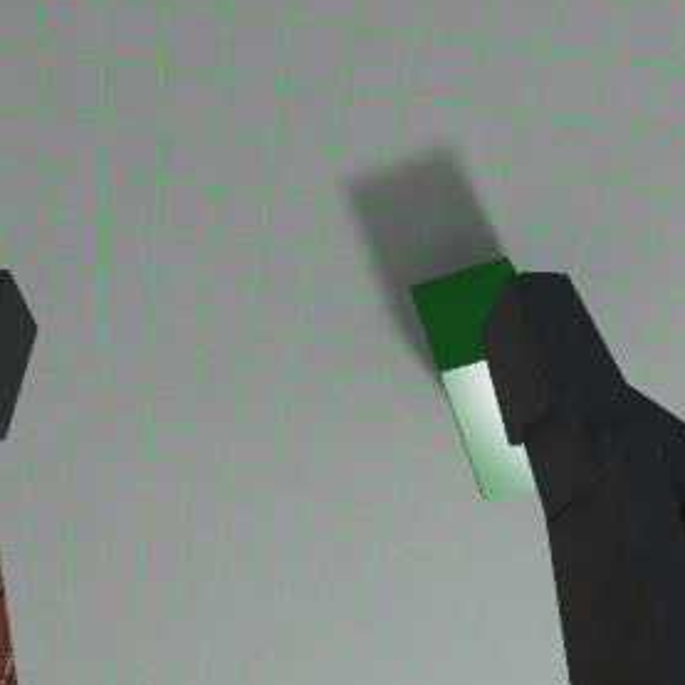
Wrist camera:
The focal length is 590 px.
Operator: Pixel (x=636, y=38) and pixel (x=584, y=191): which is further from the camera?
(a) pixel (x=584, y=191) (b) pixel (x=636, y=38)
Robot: (a) pixel (x=584, y=191)
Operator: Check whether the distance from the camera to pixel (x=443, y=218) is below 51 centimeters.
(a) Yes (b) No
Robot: (a) Yes
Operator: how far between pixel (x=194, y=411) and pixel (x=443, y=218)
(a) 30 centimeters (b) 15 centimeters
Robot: (b) 15 centimeters
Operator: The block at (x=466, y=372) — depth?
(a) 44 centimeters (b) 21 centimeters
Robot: (b) 21 centimeters
